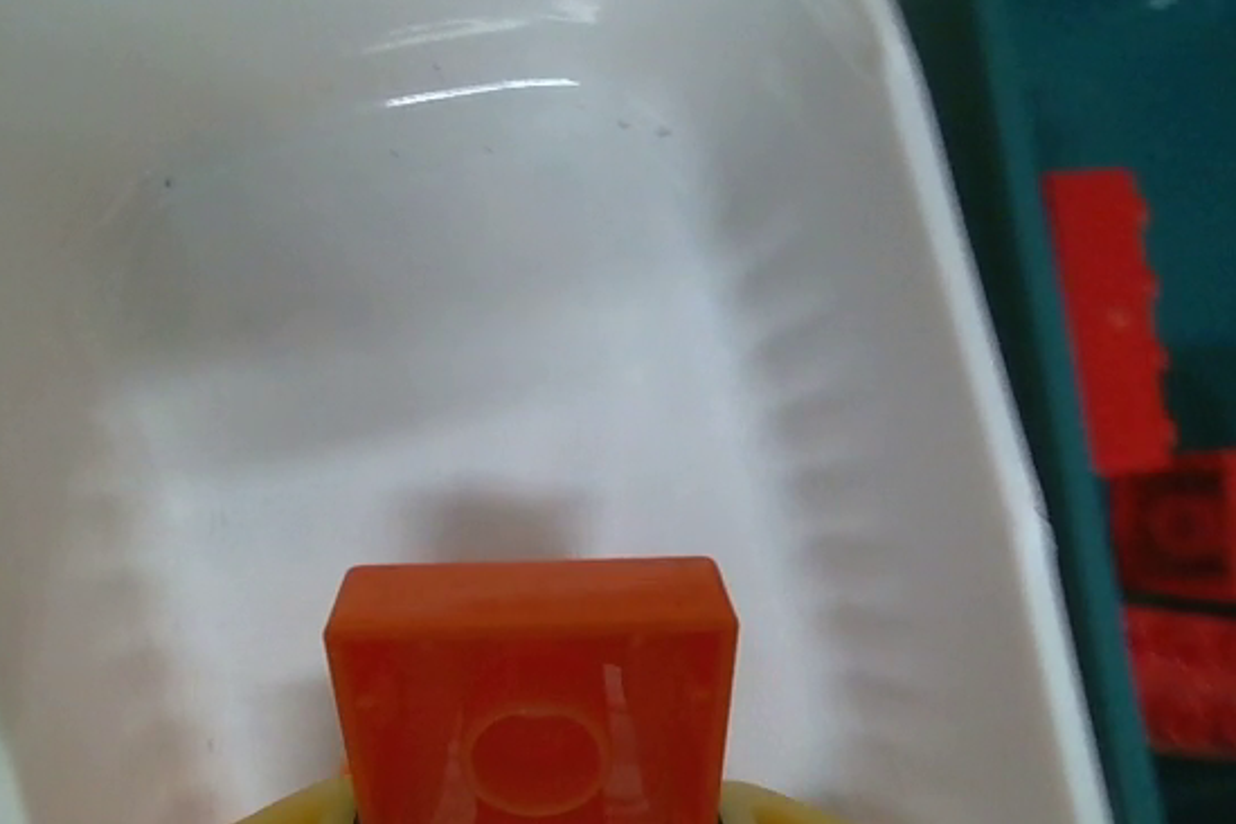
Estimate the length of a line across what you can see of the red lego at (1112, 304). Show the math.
True span: about 6.4 cm
Endpoints: (1090, 168), (1140, 470)
Apparent span = sqrt((1140 - 1090)^2 + (470 - 168)^2) = 306 px
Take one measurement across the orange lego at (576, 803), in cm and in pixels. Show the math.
True span: about 3.1 cm
Endpoints: (356, 803), (717, 803)
Apparent span = 717 - 356 = 361 px
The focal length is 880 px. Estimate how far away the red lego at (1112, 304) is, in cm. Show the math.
Depth = focal length * true span / apparent span = 880 * 6.4 / 306 = 18.4 cm
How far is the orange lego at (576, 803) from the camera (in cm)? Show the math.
Depth = focal length * true span / apparent span = 880 * 3.1 / 361 = 7.6 cm
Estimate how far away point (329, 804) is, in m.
0.085
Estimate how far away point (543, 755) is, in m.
0.072
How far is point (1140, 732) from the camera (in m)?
0.143
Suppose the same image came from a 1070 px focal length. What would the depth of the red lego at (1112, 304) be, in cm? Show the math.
Depth = focal length * true span / apparent span = 1070 * 6.4 / 306 = 22.4 cm
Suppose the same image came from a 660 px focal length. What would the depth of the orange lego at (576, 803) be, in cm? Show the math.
Depth = focal length * true span / apparent span = 660 * 3.1 / 361 = 5.7 cm
